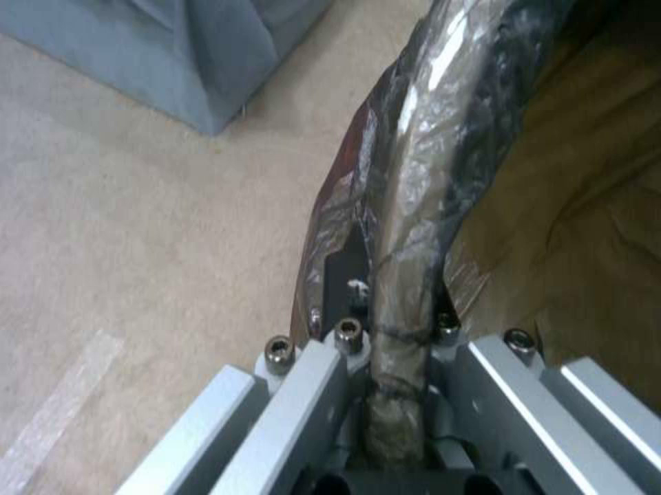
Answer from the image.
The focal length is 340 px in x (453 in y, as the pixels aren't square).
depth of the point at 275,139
About 664 millimeters

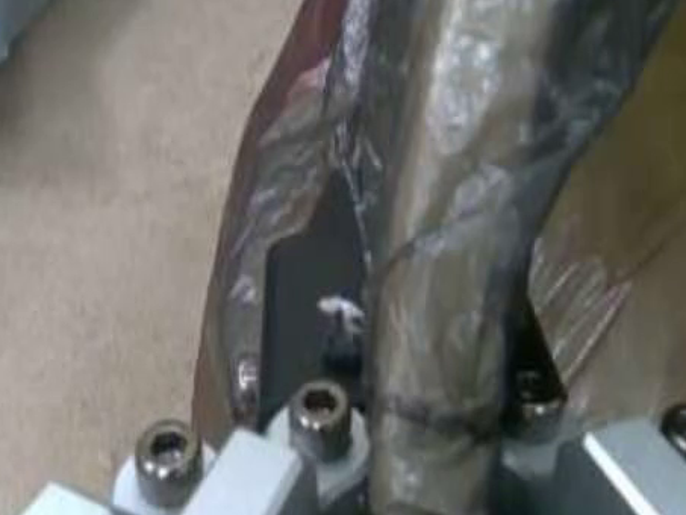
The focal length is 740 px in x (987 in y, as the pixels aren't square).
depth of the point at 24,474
About 442 millimeters

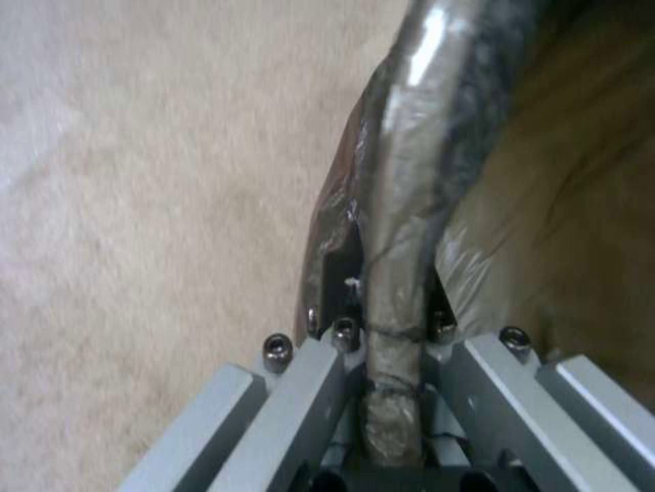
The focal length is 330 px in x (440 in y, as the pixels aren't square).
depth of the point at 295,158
About 349 millimeters

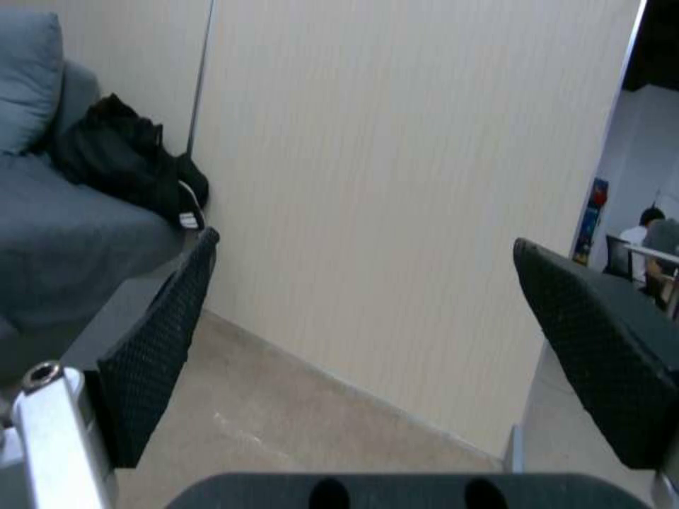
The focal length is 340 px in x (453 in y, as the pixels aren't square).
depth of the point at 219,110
About 1221 millimeters

